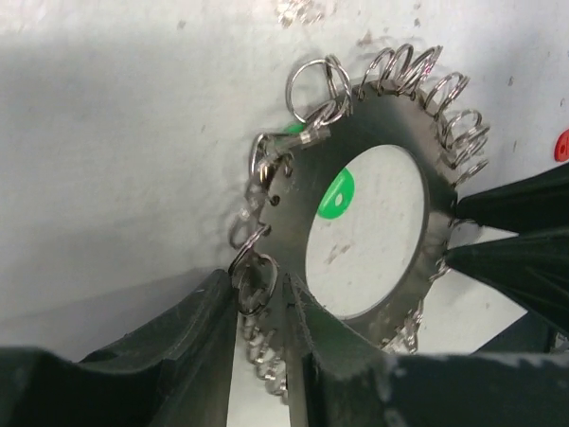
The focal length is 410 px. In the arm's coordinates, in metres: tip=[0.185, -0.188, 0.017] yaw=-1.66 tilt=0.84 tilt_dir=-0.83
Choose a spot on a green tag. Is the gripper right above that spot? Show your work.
Green tag: at (338, 196)
Where the gripper would land: (244, 271)
Gap right in the picture ≈ 0.048 m
Gap up in the picture ≈ 0.023 m
Picture right, in the arm's axes = (cos(yaw), sin(yaw)) = (cos(-1.66), sin(-1.66)) = (-0.089, -0.996)
Picture up, in the arm's axes = (-sin(yaw), cos(yaw)) = (0.996, -0.089)
Move = gap right × picture right + gap up × picture up = 0.048 × (-0.089, -0.996) + 0.023 × (0.996, -0.089) = (0.019, -0.050) m
New position = tip + move = (0.185, -0.188) + (0.019, -0.050) = (0.204, -0.238) m
Length of the move = √(0.019² + (-0.050)²) = 0.053 m
Lined up (within 0.02 m)? 0.053 ≥ 0.02, so no
